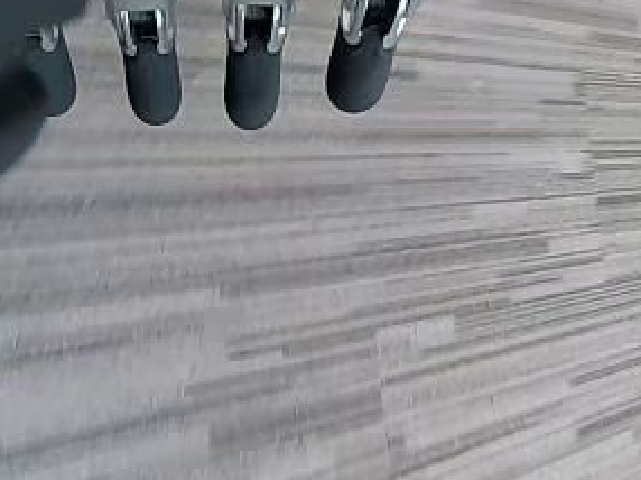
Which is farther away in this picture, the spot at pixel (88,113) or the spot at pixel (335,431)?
the spot at pixel (335,431)

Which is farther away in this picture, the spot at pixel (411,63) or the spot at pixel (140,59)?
the spot at pixel (411,63)

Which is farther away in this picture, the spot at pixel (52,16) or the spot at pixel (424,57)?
the spot at pixel (424,57)

